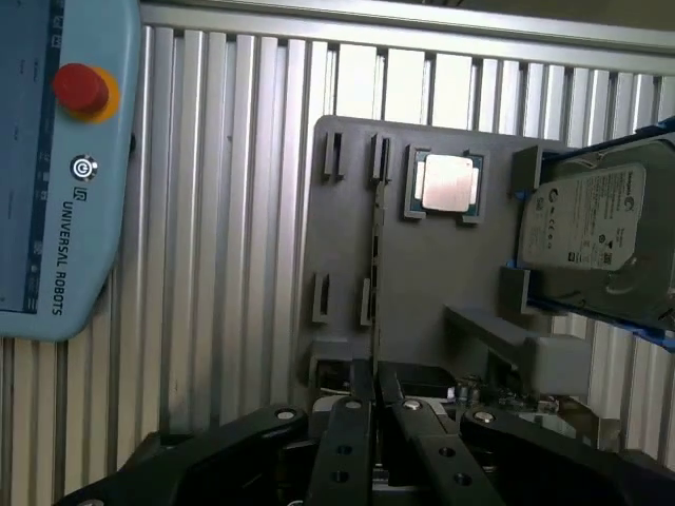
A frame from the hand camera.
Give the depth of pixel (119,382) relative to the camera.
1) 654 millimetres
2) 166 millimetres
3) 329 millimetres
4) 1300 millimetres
3
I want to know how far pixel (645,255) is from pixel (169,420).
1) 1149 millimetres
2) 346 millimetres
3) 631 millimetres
2
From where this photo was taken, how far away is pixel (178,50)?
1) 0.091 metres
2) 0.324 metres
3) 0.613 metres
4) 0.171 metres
2
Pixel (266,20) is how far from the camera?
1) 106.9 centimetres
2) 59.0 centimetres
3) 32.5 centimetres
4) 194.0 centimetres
3
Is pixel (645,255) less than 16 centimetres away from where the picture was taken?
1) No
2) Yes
1
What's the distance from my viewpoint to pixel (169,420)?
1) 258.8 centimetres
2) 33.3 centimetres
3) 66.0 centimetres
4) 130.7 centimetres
2
